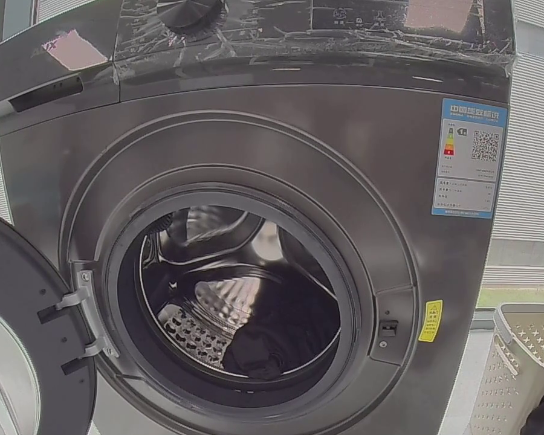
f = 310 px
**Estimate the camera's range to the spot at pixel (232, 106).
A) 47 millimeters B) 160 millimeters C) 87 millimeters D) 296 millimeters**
D)

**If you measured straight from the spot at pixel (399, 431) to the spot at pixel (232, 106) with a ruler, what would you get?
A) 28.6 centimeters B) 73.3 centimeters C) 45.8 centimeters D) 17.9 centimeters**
C)

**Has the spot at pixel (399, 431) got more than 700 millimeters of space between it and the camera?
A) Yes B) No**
B)

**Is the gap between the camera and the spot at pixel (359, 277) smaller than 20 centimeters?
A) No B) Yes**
A)

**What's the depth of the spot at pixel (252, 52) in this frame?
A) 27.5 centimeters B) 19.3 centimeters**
A)

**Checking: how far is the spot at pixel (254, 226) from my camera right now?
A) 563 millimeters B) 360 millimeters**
A)

